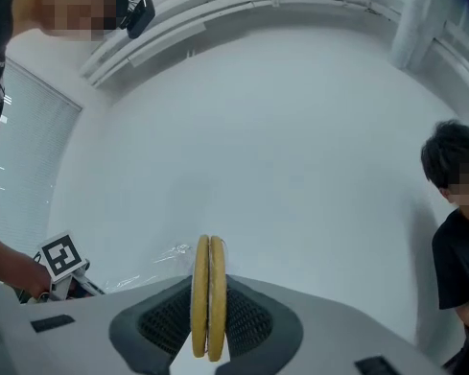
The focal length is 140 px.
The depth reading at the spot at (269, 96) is 28.6 inches.
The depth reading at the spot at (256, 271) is 18.6 inches.
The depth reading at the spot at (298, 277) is 17.4 inches.
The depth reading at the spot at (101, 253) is 22.7 inches.
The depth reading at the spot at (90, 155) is 39.2 inches.
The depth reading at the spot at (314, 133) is 23.9 inches.
